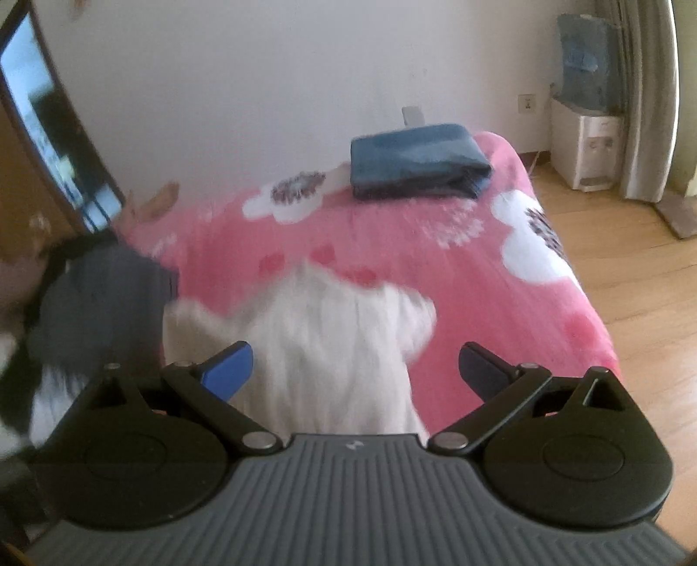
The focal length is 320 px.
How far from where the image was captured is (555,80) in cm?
99.6

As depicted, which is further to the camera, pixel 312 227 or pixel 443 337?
pixel 312 227

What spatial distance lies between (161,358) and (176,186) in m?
0.913

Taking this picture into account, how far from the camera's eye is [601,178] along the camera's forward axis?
3.440ft

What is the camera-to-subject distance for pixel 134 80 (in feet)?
3.744

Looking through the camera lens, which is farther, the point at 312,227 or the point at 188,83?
the point at 188,83

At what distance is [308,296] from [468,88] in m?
1.290

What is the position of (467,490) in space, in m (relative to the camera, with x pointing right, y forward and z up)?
(0.019, 0.044, -0.037)

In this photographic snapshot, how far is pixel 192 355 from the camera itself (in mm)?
233

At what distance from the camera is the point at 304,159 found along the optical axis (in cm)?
147.0

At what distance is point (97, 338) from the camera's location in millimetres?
331

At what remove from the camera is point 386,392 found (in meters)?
0.191

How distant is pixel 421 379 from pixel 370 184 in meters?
0.325

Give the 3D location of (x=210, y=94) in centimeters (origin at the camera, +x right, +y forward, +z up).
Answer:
(-67.1, 123.5, 84.0)

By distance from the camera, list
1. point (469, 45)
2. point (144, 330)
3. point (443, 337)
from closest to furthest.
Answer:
point (443, 337), point (144, 330), point (469, 45)

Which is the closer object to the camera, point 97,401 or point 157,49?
point 97,401

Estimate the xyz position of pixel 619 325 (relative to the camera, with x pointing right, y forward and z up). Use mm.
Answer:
(797, 732, -152)

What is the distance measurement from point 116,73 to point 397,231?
1749mm

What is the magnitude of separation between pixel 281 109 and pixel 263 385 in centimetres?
138.6

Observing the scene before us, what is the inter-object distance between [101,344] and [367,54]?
1287mm

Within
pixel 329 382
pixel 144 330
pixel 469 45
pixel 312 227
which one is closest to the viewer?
pixel 329 382

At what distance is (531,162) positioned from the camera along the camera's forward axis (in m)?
1.315

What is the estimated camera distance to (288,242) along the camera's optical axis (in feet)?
1.767
